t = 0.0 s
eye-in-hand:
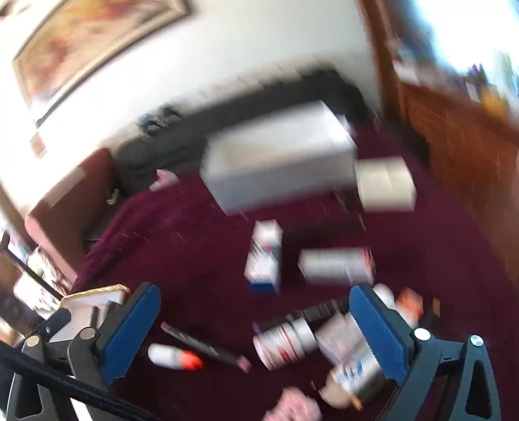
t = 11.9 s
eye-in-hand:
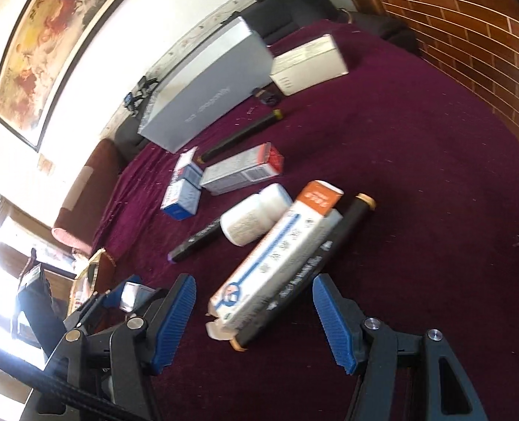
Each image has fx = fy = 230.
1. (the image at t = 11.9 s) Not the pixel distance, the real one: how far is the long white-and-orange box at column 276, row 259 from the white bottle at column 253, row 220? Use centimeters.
3.7
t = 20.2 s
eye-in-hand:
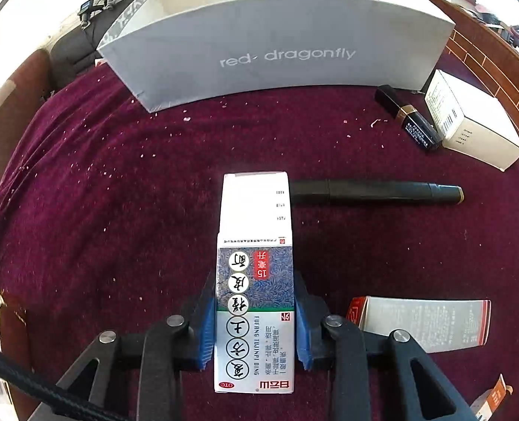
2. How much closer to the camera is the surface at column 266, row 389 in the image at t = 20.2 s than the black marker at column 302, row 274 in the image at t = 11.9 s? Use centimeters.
7.2
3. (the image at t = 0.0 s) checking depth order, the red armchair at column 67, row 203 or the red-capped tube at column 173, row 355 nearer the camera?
red-capped tube
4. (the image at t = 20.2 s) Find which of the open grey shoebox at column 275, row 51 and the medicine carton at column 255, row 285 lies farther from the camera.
open grey shoebox
